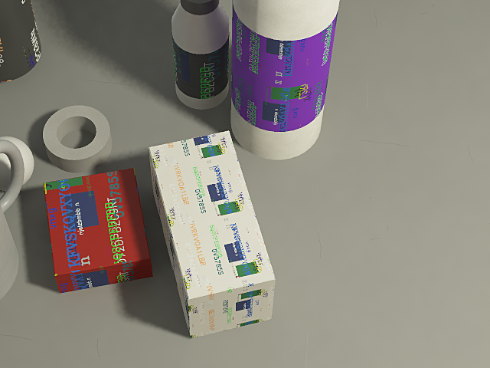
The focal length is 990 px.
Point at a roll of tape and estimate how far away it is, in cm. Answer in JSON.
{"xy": [73, 123], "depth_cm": 81.8}
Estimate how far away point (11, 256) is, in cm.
73.3
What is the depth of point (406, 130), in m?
0.834
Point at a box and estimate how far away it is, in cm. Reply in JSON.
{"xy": [96, 230], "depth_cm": 74.2}
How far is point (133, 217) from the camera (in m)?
0.748
